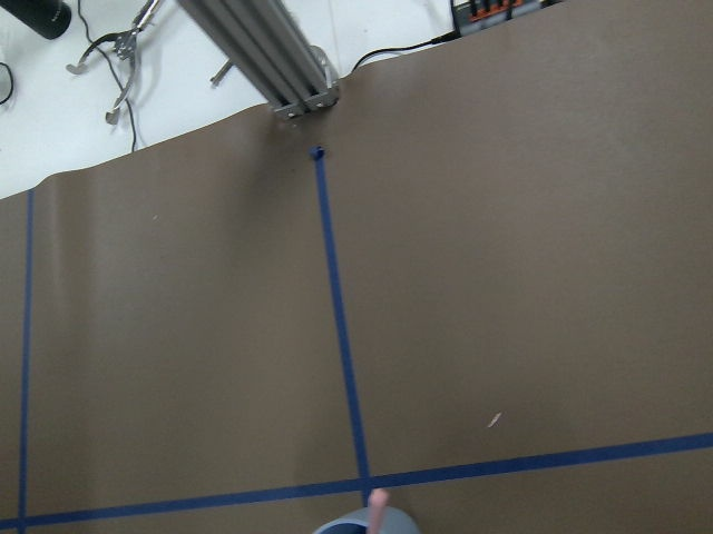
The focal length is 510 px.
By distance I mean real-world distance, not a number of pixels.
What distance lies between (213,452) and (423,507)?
211 millimetres

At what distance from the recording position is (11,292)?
2.104 ft

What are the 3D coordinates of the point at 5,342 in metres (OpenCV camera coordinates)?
(-0.430, 0.094, 0.626)

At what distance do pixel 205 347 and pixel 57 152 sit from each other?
49.8 cm

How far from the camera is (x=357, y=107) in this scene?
1.762ft

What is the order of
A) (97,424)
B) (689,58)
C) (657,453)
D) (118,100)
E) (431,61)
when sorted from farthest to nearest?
(118,100) > (97,424) > (431,61) > (689,58) > (657,453)

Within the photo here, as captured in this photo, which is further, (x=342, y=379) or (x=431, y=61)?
(x=431, y=61)

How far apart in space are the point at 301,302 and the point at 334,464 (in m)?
0.154

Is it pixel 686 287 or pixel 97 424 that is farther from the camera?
pixel 97 424

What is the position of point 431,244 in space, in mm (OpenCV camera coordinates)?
(69, -20, 479)

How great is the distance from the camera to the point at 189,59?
76.4cm

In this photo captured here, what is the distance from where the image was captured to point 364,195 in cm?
51.2

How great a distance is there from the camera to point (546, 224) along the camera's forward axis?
17.68 inches

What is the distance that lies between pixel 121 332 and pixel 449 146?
15.96 inches

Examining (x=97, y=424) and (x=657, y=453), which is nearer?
(x=657, y=453)

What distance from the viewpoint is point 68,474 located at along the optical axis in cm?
55.4

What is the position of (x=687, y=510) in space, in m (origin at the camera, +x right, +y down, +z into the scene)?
(0.240, 0.178, 0.372)

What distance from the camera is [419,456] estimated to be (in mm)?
441

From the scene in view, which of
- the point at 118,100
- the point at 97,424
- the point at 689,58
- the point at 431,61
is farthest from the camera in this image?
the point at 118,100

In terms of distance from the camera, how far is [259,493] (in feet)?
1.576

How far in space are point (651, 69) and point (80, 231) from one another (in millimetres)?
633

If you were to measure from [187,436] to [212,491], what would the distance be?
59 millimetres

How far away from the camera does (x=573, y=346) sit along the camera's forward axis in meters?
0.421
